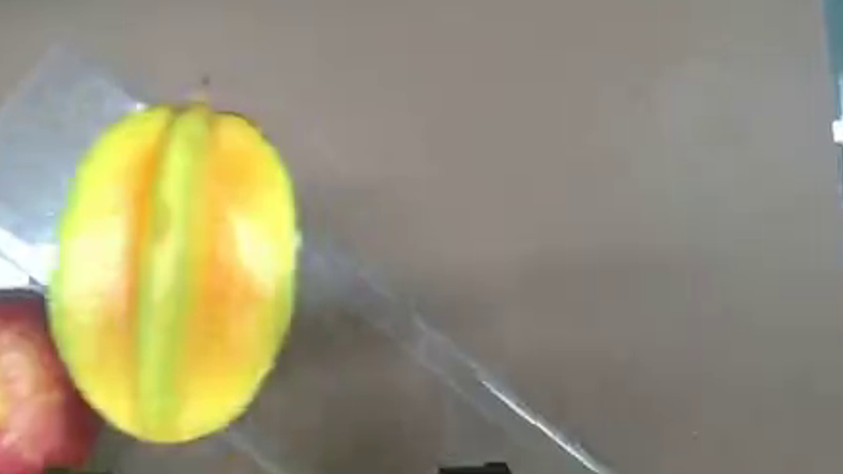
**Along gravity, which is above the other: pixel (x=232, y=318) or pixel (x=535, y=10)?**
pixel (x=232, y=318)

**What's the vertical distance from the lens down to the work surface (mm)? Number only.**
423

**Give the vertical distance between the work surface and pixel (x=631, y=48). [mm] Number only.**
0

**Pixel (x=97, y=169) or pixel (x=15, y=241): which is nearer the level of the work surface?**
pixel (x=15, y=241)

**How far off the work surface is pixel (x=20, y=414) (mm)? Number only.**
160

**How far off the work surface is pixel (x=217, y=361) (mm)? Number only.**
209

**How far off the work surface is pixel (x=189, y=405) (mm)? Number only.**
206

